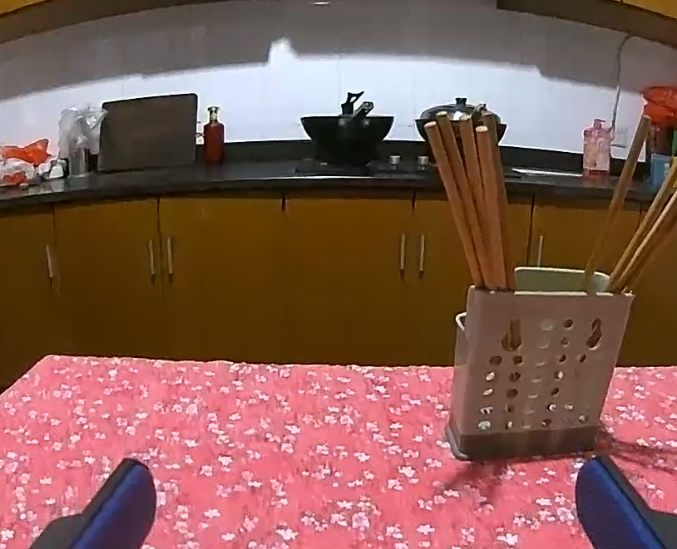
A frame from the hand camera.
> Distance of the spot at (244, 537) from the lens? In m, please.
0.292 meters, roughly.
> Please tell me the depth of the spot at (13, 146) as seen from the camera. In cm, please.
Around 185.0 centimeters.
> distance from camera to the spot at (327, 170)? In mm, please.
1590 millimeters from the camera.
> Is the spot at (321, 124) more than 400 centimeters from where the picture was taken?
no
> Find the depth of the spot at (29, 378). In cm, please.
About 49.6 centimeters from the camera.
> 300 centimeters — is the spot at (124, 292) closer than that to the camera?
yes
